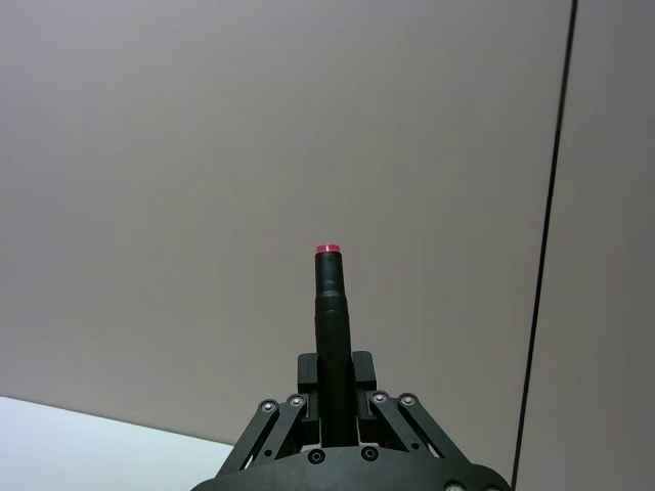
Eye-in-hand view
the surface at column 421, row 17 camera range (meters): 0.343
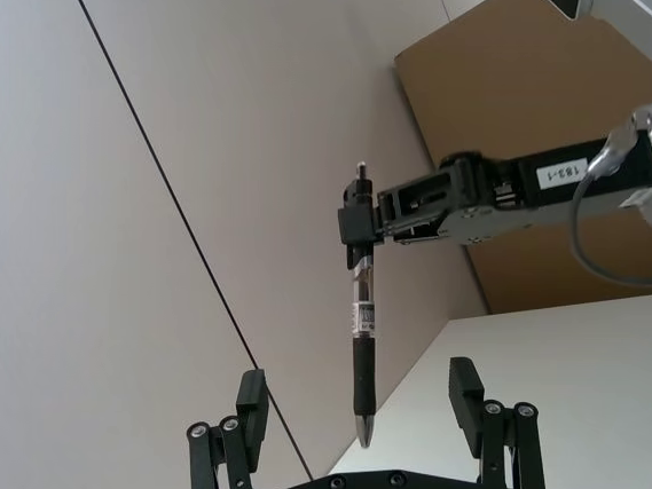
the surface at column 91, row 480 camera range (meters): 0.397
